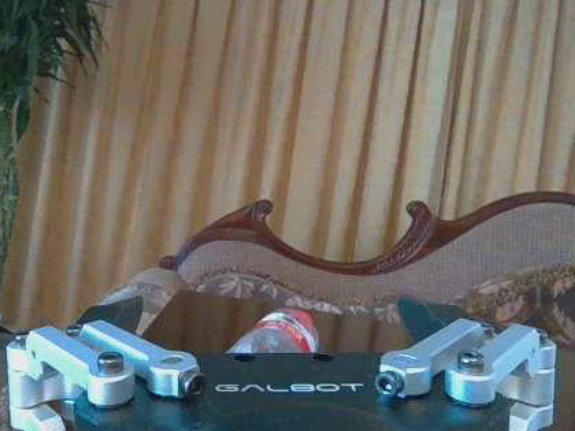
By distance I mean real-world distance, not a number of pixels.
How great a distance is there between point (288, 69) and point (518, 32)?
3.523 feet

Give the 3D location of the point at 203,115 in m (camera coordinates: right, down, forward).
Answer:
(-0.391, -0.464, 2.452)

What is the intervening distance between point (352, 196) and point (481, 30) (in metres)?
0.958

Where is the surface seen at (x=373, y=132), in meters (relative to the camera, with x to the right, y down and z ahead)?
(0.384, -0.382, 2.465)

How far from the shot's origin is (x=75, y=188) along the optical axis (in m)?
2.432

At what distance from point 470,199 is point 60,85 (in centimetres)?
196.1

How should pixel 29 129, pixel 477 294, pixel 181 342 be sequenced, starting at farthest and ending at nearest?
pixel 29 129 → pixel 477 294 → pixel 181 342

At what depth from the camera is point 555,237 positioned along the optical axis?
1.955 meters

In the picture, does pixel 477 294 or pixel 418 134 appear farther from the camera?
pixel 418 134

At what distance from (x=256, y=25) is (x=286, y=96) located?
0.358 metres

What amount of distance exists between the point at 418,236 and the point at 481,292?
30.6 centimetres

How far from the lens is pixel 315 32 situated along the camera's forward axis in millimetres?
2437

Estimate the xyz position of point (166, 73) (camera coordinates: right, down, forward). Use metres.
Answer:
(-0.562, -0.660, 2.428)

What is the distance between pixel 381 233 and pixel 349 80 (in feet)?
2.334

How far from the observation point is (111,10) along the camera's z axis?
238.6 centimetres

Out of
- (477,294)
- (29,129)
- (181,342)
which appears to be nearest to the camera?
(181,342)

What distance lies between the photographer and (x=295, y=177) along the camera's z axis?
2484 mm

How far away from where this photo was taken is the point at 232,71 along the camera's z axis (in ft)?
8.007

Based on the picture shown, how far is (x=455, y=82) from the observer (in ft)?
8.115

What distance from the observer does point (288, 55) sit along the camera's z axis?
2435 millimetres

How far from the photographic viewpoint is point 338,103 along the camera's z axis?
8.091 feet

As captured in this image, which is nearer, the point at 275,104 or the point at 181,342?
the point at 181,342
